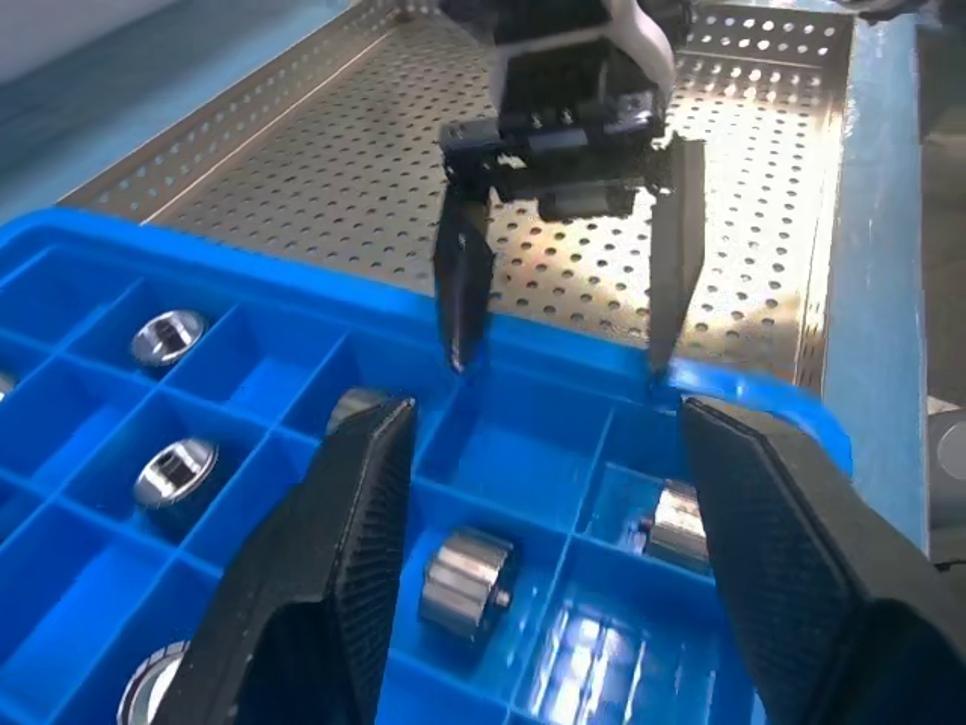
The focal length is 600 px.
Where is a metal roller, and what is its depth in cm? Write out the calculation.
Location: (468, 580)
Edge pixels: (446, 630), (492, 536)
Apparent size = sqrt((492 - 446)**2 + (630 - 536)**2) = 105 px
Actual size ~ 3.1 cm
Distance = focal length * actual size / apparent size = 600 * 3.1 / 105 = 17.7 cm
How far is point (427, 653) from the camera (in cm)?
19.2
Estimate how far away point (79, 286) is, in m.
0.294
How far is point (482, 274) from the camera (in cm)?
21.4
